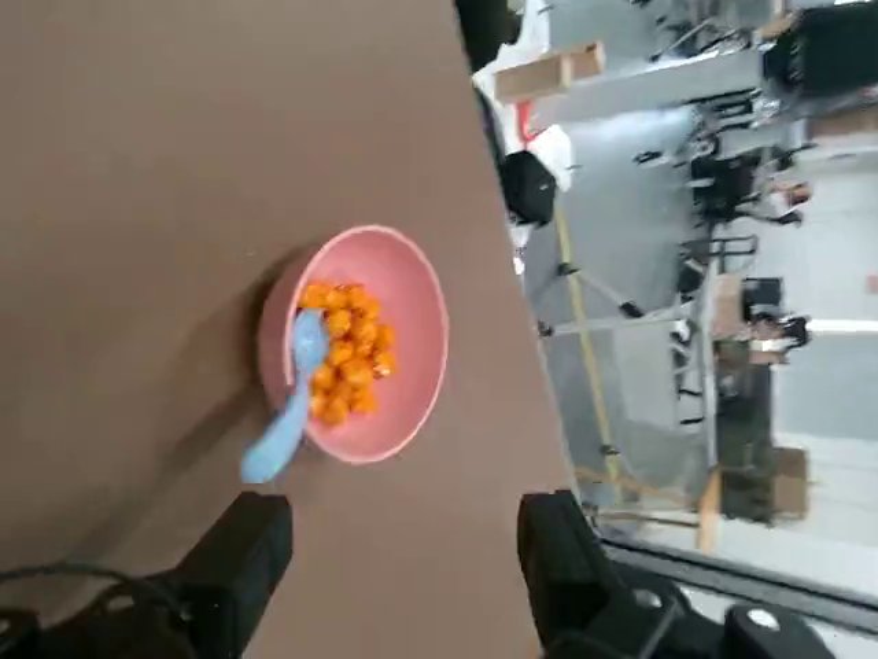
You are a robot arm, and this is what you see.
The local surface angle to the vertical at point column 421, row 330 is 20°.
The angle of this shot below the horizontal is 34°.
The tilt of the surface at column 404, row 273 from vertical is 16°.
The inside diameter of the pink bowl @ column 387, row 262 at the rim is 4.9 inches.
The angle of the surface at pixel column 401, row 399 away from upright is 21°.
